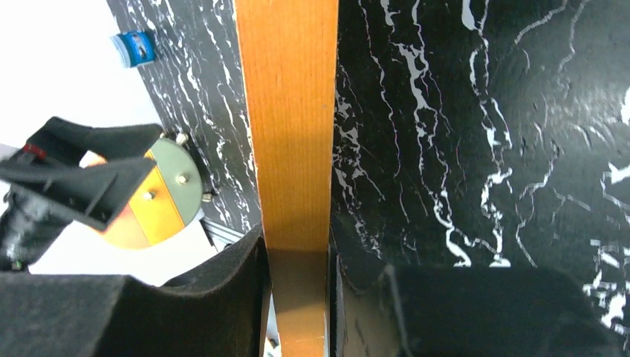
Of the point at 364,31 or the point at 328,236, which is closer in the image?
the point at 328,236

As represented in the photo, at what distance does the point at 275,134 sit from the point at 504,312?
0.068 m

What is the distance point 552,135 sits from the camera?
24.3 centimetres

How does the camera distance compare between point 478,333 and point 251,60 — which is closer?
point 478,333

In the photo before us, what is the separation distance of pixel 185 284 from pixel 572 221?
305 mm

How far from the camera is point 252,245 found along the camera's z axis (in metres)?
0.100

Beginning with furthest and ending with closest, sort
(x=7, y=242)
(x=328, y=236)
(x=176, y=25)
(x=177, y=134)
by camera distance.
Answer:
1. (x=177, y=134)
2. (x=176, y=25)
3. (x=7, y=242)
4. (x=328, y=236)

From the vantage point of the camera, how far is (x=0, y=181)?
26.9 centimetres

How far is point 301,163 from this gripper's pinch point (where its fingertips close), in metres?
0.061

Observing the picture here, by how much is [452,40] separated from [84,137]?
1.327ft

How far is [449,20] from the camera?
0.255 metres

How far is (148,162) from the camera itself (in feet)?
1.032

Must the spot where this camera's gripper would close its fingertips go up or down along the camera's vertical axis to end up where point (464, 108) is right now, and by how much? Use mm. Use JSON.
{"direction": "up", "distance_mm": 81}

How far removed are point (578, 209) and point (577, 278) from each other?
0.070 meters

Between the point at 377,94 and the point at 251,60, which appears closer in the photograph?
the point at 251,60

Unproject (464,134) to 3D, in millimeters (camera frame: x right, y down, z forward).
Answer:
(135, -42, 290)

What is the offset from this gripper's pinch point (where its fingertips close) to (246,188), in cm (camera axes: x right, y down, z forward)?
(-13.1, -0.4, 49.5)

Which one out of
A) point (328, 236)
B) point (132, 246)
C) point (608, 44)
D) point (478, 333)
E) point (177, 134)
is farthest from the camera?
point (177, 134)

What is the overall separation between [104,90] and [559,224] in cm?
87.9

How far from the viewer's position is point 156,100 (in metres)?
0.762

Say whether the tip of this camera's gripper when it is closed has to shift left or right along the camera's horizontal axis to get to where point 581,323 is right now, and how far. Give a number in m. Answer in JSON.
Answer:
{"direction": "right", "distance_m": 0.033}

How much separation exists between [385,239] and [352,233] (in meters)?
0.058

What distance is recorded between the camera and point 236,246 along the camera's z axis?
0.334 feet

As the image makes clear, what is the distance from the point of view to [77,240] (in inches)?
28.94

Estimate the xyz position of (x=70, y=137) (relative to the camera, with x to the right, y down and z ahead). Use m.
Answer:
(-0.285, -0.051, 0.370)

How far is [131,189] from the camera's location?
12.58 inches

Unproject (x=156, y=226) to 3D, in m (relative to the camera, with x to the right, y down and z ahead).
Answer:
(-0.340, 0.095, 0.685)
